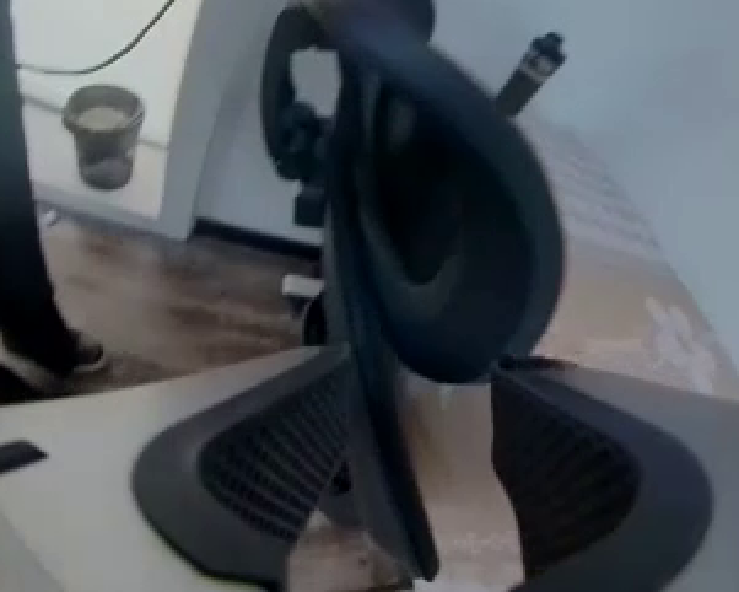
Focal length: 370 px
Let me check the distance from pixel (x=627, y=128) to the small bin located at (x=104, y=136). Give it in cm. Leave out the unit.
152.4
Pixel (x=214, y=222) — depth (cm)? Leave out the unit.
125.2
